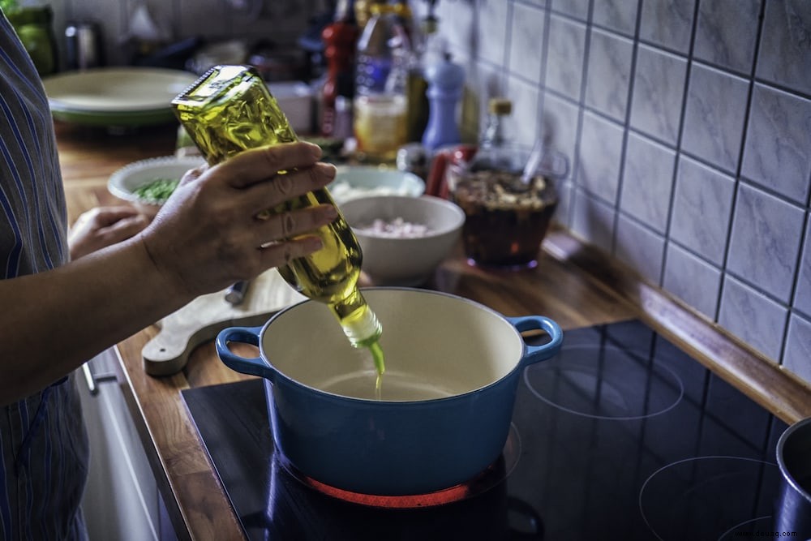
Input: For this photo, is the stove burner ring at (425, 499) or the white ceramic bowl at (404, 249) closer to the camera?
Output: The stove burner ring.
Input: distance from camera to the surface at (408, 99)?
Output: 2.09 meters.
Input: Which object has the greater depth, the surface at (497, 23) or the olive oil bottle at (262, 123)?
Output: The surface at (497, 23).
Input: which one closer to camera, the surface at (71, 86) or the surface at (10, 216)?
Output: The surface at (10, 216).
